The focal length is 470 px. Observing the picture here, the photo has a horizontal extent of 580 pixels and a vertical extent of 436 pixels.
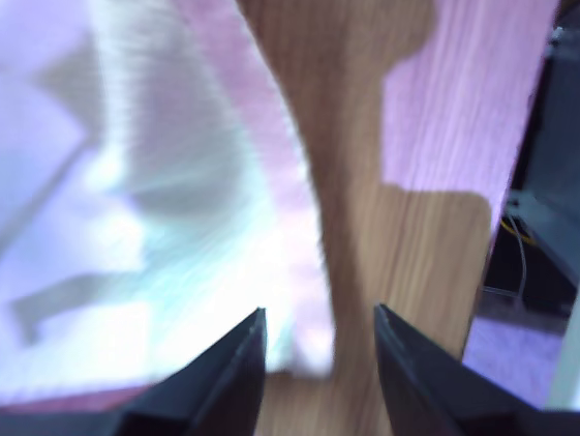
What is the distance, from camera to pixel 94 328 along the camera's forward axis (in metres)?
0.160

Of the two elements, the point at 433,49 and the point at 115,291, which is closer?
the point at 433,49

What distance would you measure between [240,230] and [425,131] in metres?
0.064

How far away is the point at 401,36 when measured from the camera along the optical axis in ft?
0.442

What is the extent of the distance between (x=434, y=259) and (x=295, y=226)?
0.045 m

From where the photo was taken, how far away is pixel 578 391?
0.146 meters

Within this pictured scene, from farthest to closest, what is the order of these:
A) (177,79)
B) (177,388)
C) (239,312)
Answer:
1. (239,312)
2. (177,79)
3. (177,388)

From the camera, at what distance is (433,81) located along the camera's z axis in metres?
0.135

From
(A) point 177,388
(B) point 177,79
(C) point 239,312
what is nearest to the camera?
(A) point 177,388

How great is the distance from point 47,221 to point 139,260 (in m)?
0.032

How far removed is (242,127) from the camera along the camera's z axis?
0.446ft

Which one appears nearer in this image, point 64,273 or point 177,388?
point 177,388

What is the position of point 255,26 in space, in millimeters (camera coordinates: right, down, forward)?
(-10, -58, 142)

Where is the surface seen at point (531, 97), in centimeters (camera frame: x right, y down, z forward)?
(6.9, -3.4, 13.1)

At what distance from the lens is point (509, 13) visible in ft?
0.421

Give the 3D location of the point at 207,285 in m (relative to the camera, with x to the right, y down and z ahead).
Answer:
(-0.027, 0.022, 0.155)

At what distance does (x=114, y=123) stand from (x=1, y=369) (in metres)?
0.096

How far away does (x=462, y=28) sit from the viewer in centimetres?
13.1

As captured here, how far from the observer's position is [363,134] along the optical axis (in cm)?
14.2

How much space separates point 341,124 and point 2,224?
113 mm

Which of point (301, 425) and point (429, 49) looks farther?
point (301, 425)

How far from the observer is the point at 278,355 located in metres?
0.157

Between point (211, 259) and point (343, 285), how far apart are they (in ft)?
0.144
